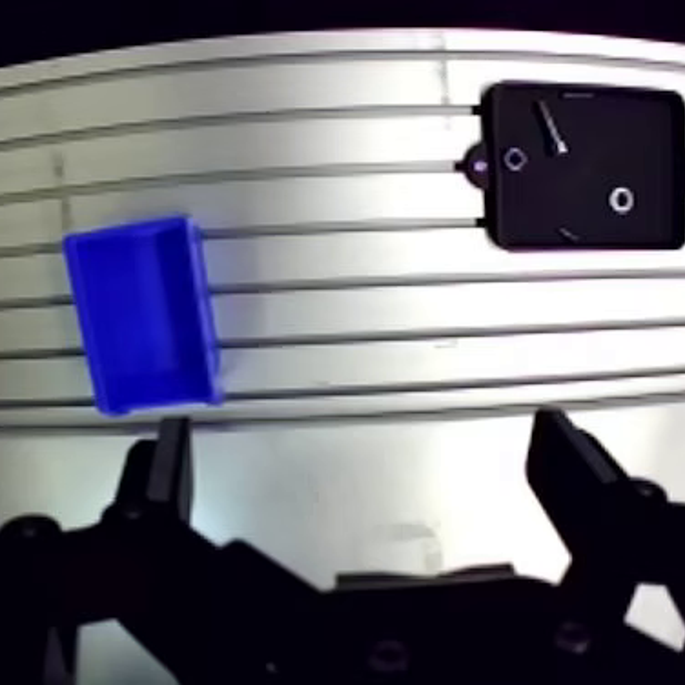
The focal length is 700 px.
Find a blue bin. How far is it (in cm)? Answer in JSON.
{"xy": [135, 266], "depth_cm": 61.6}
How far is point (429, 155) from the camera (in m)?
0.57
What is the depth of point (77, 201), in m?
0.61
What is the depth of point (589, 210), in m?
0.57
